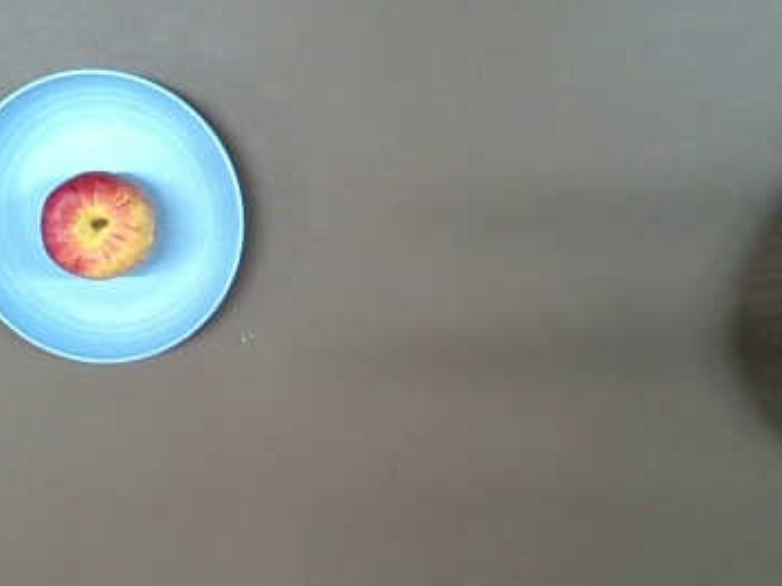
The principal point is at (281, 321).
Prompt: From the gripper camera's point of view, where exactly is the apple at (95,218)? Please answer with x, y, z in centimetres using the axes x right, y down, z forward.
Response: (-11.6, -6.4, 53.1)

